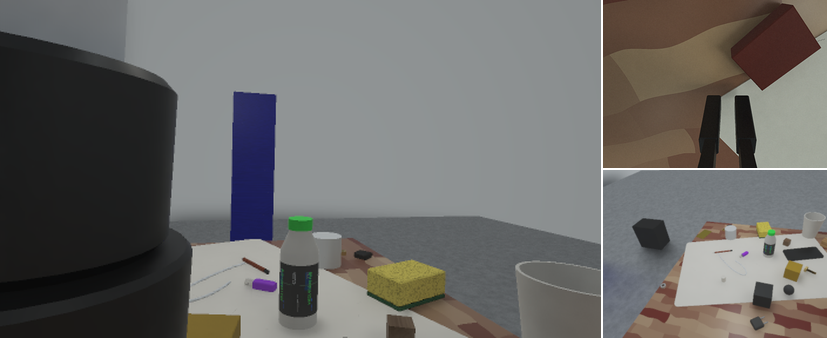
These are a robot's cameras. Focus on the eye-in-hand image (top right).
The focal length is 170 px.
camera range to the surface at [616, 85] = 129 mm
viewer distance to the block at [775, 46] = 88 mm
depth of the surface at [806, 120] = 133 mm
